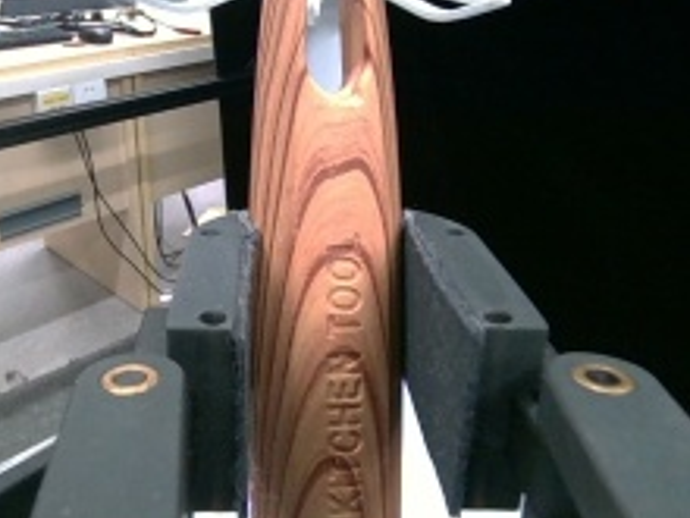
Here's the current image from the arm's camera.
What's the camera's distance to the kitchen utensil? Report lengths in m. 0.10 m
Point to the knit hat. Not visible
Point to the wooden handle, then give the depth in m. 324,312, 0.10 m
